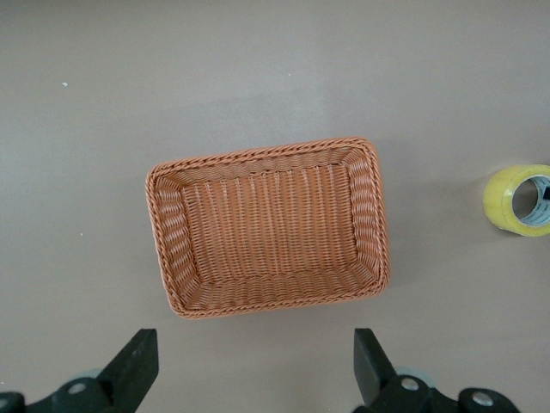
Operator: Distance of the brown basket at <278, 227> from the lens? Answer in a sentence.
Robot: Along the camera's viewing axis, the brown basket at <278, 227> is 0.556 metres out.
Operator: Left or right of the gripper: the brown basket at <278, 227>? Answer in a sentence.
Robot: Relative to my fingers, the brown basket at <278, 227> is on my right.
